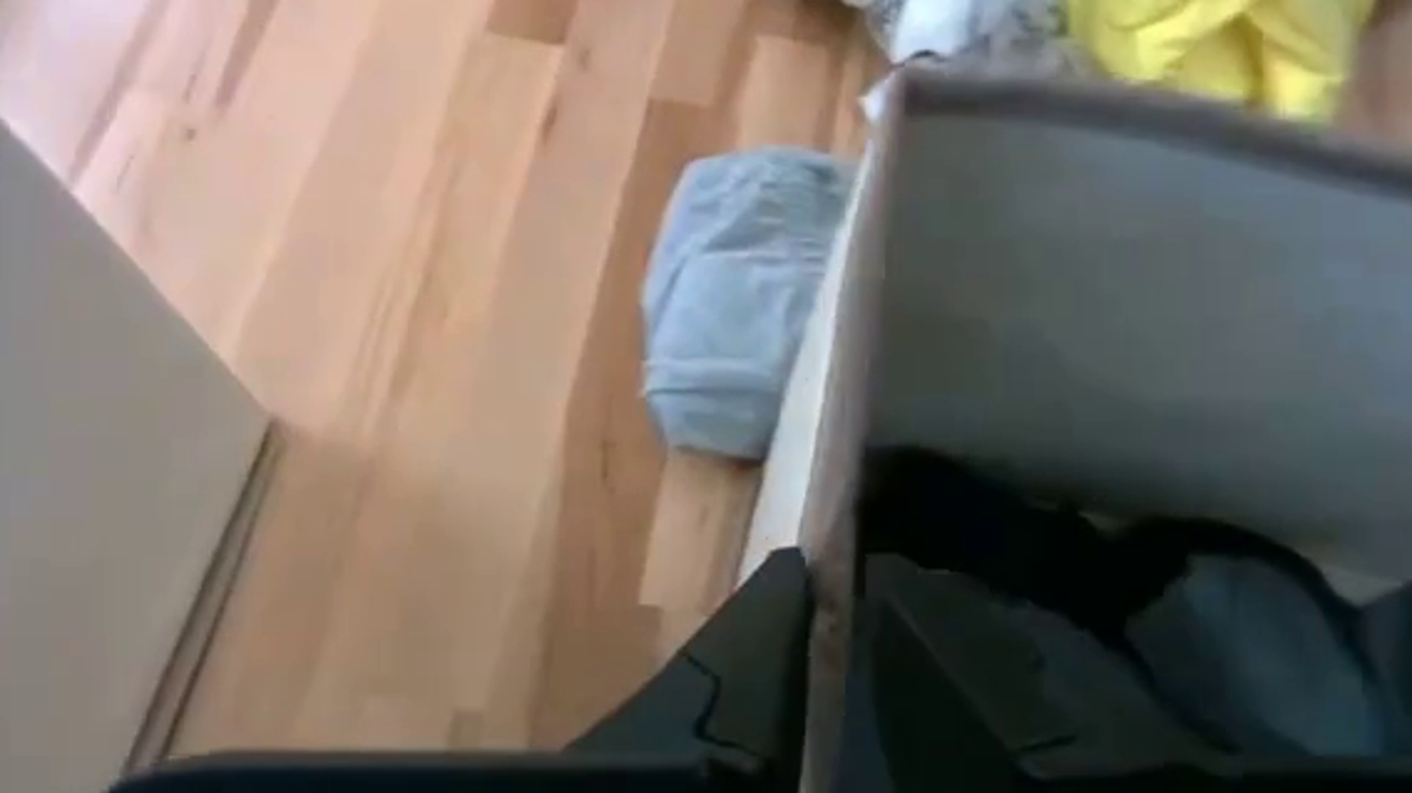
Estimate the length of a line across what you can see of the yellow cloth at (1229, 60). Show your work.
Actual size ≈ 10.6 cm
Opposite edges: (1097, 60), (1351, 60)
Apparent size = 1351 - 1097 = 254 px
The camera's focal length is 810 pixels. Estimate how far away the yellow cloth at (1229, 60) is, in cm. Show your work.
Distance from the camera = focal length × actual size / apparent size = 810 × 10.6 / 254 = 33.8 cm
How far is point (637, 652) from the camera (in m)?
0.305
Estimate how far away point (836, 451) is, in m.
0.110
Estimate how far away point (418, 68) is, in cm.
36.2
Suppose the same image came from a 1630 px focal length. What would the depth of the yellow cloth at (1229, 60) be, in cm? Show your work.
Distance from the camera = focal length × actual size / apparent size = 1630 × 10.6 / 254 = 68.0 cm
